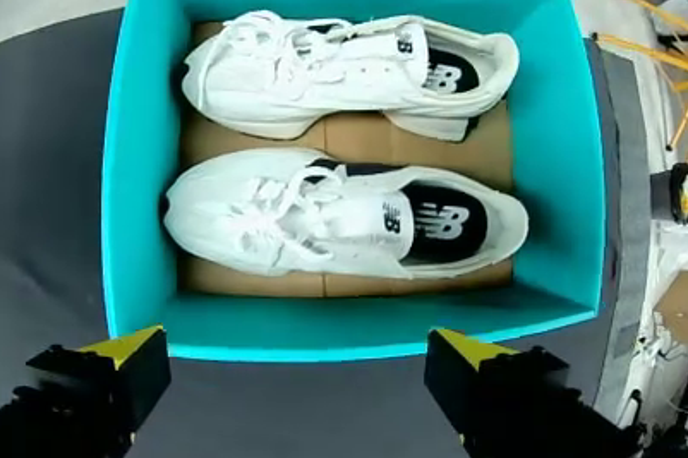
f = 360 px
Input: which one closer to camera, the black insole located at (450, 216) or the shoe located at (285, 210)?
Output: The closer one is the shoe.
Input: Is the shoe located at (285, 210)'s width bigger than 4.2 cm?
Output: Yep.
